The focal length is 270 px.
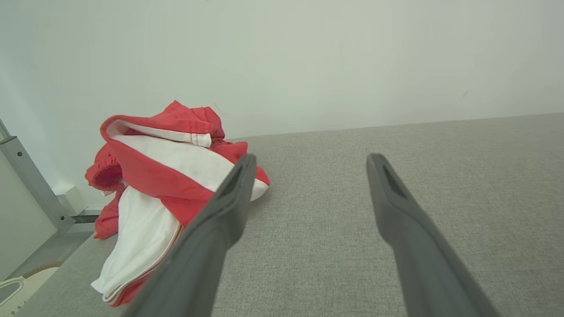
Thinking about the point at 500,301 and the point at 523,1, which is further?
the point at 523,1

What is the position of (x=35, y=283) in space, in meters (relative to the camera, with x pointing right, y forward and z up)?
(-0.580, 0.668, -0.295)

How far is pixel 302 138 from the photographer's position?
1.583 feet

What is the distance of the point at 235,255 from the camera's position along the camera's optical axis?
277 millimetres

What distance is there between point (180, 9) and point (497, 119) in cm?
67.4

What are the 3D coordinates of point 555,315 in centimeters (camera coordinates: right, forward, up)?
(19.1, 16.7, -11.1)

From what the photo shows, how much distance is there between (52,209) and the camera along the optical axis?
833 millimetres

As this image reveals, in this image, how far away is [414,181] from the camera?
12.02 inches

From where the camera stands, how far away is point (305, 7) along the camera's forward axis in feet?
1.856

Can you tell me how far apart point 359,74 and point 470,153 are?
0.336 metres

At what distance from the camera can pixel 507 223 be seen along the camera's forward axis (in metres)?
0.231

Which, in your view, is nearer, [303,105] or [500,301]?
[500,301]

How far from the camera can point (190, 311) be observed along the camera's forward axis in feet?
0.206

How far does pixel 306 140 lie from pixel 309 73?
0.754 feet

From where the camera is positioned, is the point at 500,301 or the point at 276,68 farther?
the point at 276,68

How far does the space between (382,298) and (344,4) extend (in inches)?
21.65

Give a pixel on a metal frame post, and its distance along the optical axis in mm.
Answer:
(27, 177), 776 mm

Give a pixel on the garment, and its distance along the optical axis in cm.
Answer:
(156,194), 27.5 cm

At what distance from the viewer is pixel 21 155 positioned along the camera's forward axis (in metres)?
0.765
